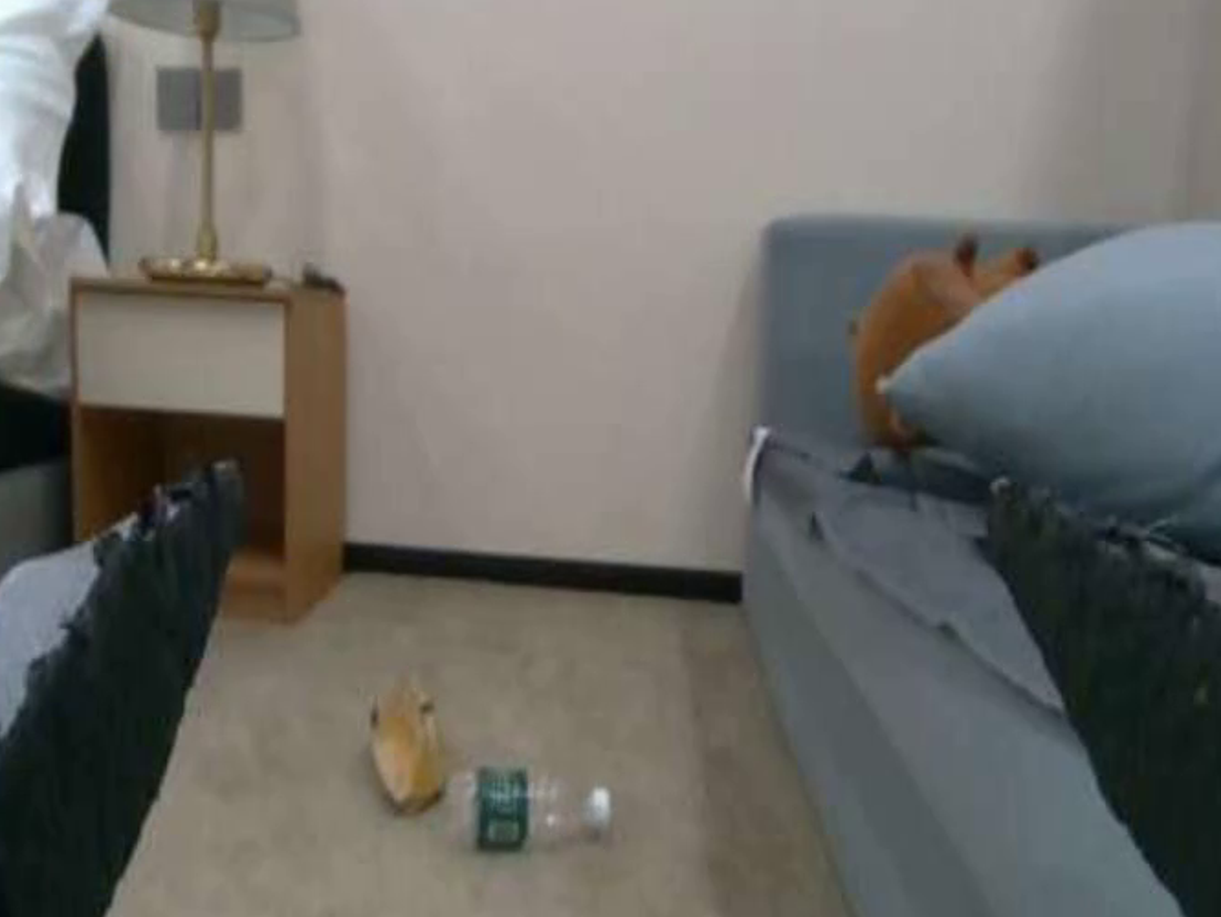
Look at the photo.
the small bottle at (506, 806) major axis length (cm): 19
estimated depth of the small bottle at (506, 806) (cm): 96
